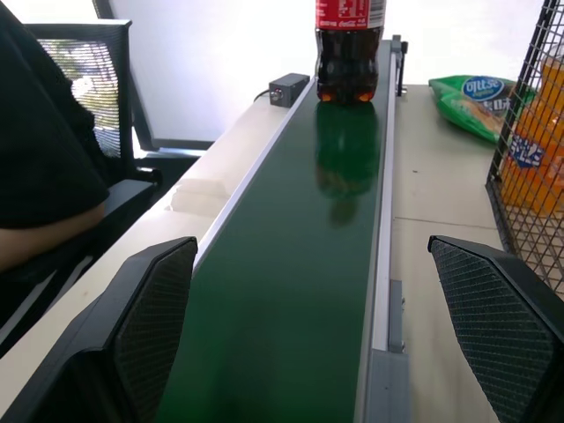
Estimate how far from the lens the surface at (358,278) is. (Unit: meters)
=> about 0.149 m
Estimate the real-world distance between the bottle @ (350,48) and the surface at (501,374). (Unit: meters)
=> about 0.302 m
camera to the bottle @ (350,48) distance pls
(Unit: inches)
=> about 12.2 in
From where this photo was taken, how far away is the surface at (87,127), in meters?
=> about 0.691 m
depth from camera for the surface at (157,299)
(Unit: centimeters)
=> about 7.3 cm
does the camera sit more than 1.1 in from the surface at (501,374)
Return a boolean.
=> true
